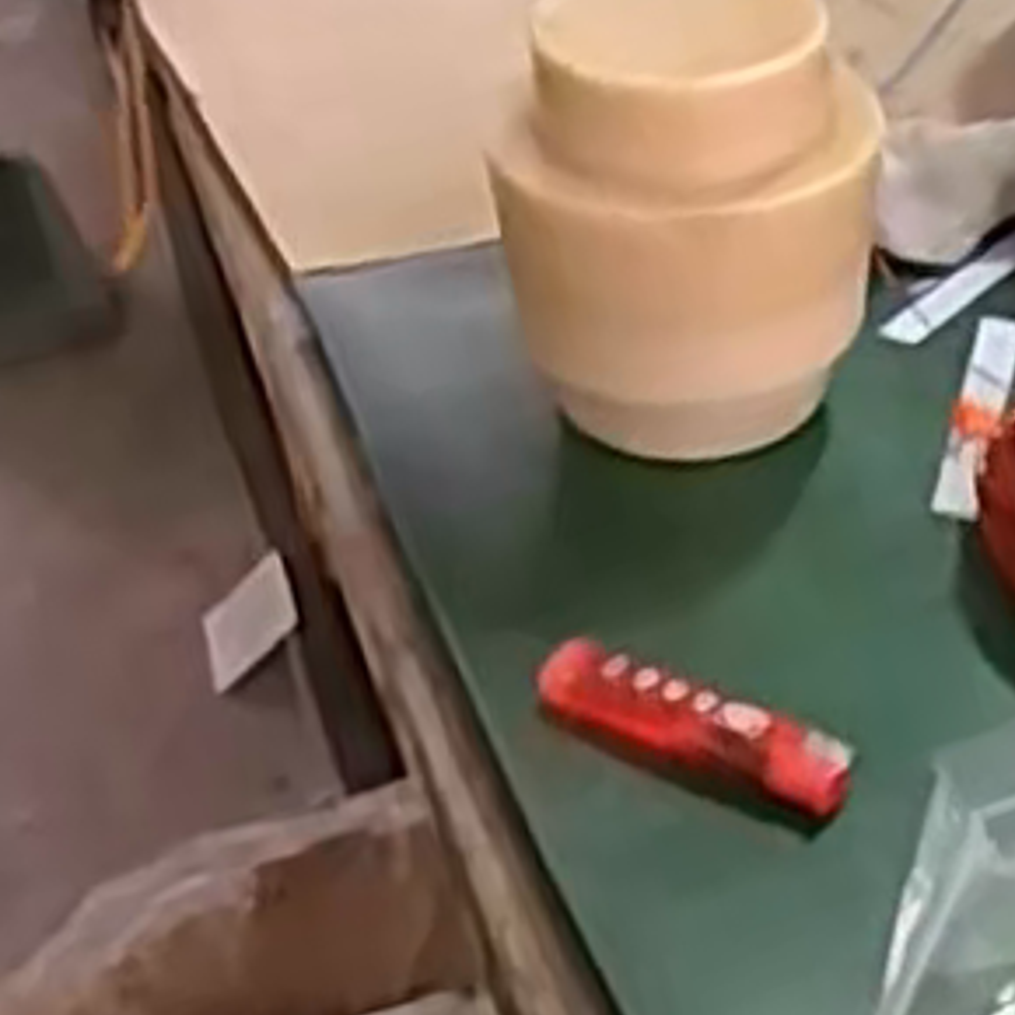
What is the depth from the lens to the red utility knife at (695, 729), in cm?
55.9
